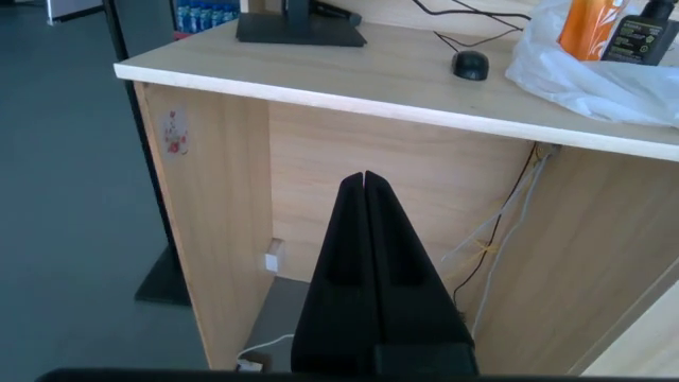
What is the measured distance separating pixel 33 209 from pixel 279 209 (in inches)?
46.87

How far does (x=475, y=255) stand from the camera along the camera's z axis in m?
1.069

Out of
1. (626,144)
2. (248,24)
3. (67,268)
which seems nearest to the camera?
(626,144)

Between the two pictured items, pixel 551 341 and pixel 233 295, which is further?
pixel 233 295

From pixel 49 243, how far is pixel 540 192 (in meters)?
1.715

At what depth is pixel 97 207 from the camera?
1.495 m

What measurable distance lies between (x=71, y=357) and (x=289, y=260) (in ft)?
2.385

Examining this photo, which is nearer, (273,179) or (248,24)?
(248,24)

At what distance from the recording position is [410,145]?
2.902 ft

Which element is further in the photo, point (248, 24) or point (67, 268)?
point (67, 268)

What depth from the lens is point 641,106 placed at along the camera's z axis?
1.228ft

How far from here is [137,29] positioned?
2.736 m

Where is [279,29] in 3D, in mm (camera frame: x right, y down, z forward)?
(-93, -296, 588)

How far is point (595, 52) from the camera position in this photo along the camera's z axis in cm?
44.6

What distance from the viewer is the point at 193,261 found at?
653mm

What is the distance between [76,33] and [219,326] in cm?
294.1

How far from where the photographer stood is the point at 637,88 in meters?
0.369

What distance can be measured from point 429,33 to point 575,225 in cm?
48.0

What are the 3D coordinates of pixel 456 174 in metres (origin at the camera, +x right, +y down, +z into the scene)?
(0.326, -0.072, 0.915)

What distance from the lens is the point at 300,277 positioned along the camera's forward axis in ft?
4.103

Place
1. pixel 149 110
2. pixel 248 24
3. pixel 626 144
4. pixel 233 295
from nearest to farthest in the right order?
pixel 626 144 → pixel 149 110 → pixel 248 24 → pixel 233 295

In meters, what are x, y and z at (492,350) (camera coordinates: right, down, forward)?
(0.439, 0.410, 0.949)

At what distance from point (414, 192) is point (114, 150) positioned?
1.556 metres
